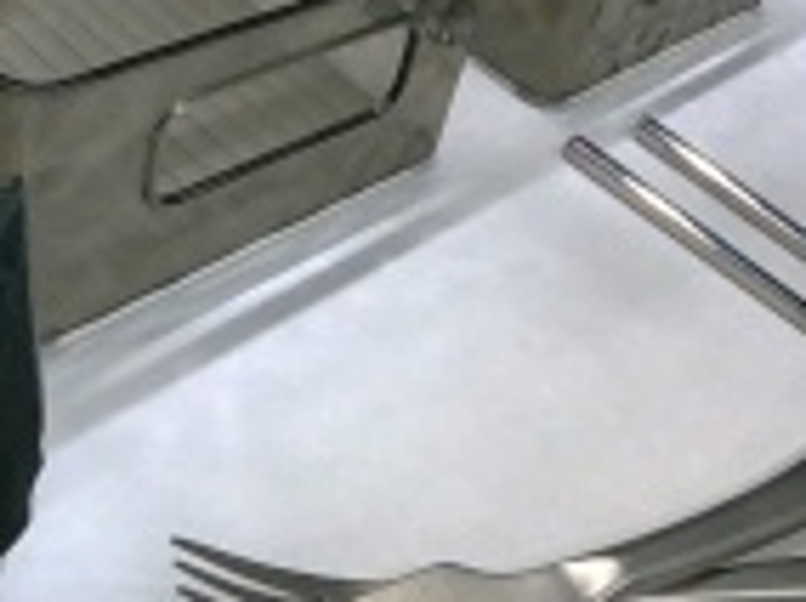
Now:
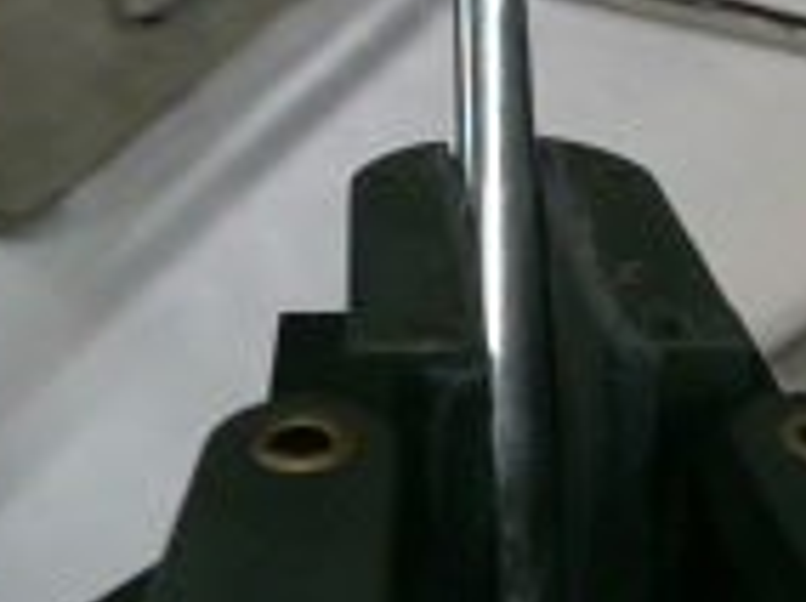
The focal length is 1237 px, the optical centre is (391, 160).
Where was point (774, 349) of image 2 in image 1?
[622, 556]
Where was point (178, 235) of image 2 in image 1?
[147, 381]
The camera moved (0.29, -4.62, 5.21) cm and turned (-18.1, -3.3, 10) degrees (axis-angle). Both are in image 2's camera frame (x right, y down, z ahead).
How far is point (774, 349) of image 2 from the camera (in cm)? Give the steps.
In image 1: (622, 556)
Lens distortion: small
Corrected for the turn = (622, 556) rotated by (18.1, 3.3, -10) degrees = (715, 107)
Disparity in y = 107 − 349 = -242 px
Pixels from centre = 107 − 160 = -53 px
Depth = (focal length × move down − pixels from centre × move ahead) ÷ disparity = (1237 × (-4.62) − (-53) × 5.21) ÷ (-242) = (-5714.94 − (-276.13)) ÷ (-242) = -5438.81 ÷ (-242) = 22.5 cm
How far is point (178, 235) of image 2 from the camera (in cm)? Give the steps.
In image 1: (147, 381)
Lens distortion: small
Corrected for the turn = (147, 381) rotated by (18.1, 3.3, -10) degrees = (230, 21)
Disparity in y = 21 − 235 = -214 px
Pixels from centre = 21 − 160 = -139 px
Depth = (focal length × move down − pixels from centre × move ahead) ÷ disparity = (1237 × (-4.62) − (-139) × 5.21) ÷ (-214) = (-5714.94 − (-724.19)) ÷ (-214) = -4990.75 ÷ (-214) = 23.3 cm
